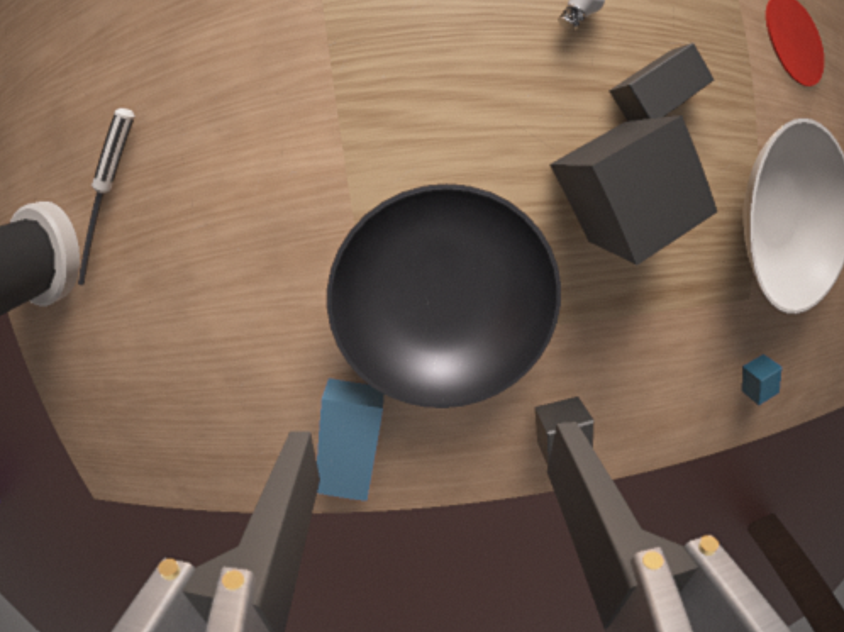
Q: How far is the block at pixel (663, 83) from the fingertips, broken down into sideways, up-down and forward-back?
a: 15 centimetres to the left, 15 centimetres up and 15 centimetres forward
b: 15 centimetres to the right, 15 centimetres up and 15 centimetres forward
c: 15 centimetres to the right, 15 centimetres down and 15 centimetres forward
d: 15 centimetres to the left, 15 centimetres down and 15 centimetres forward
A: b
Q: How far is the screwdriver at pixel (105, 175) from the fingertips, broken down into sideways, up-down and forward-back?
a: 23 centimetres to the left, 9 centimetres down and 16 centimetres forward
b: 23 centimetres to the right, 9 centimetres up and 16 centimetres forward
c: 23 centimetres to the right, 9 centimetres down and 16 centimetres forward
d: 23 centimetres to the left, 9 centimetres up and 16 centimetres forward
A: d
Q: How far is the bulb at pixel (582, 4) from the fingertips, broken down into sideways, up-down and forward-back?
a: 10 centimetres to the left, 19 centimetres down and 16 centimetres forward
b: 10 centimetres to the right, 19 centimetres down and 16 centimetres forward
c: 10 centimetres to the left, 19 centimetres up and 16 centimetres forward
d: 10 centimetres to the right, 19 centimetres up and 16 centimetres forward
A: d
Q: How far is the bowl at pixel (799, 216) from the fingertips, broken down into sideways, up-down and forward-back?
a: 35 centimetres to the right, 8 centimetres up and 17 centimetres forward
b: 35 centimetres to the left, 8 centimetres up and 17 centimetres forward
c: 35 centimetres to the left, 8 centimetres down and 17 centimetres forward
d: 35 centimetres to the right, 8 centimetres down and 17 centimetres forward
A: a
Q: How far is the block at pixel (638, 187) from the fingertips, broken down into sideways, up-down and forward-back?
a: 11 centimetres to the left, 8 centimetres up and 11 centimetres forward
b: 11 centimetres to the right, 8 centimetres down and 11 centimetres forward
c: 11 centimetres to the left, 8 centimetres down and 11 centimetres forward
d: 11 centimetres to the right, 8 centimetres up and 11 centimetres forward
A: d
